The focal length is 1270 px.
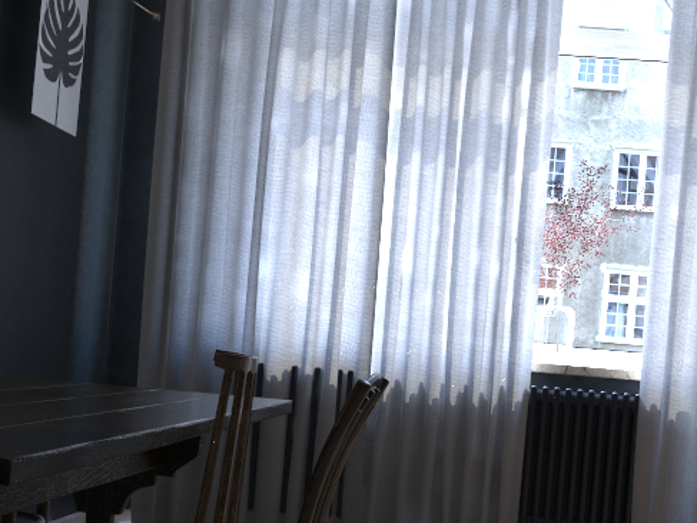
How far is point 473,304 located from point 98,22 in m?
1.84

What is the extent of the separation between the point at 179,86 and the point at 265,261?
79 centimetres

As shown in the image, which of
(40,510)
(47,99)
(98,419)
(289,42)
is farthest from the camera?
(289,42)

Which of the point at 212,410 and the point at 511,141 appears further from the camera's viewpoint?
the point at 511,141

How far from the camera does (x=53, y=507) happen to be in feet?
16.3

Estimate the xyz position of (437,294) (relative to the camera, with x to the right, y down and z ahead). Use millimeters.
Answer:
(353, 131, 5033)

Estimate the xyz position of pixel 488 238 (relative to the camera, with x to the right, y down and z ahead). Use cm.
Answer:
(56, -9, 501)

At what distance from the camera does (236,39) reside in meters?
5.30

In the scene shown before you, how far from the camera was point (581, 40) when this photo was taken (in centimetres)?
542

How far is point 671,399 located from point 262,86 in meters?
2.07

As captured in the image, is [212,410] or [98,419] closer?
[98,419]

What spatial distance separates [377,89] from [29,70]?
4.54 feet

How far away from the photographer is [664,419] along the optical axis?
15.9 ft

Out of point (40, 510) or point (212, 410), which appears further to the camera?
point (40, 510)

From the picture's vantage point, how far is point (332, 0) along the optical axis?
522 cm

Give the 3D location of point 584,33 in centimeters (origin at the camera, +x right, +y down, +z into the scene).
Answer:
(101, -97, 542)

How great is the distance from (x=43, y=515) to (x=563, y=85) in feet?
9.87

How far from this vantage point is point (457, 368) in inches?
197

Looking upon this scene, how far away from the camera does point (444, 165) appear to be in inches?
201

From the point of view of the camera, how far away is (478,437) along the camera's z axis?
5.00m

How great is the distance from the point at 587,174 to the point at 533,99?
0.38 metres

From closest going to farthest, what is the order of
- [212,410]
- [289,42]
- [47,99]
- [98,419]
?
1. [98,419]
2. [212,410]
3. [47,99]
4. [289,42]

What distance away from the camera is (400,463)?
501 cm
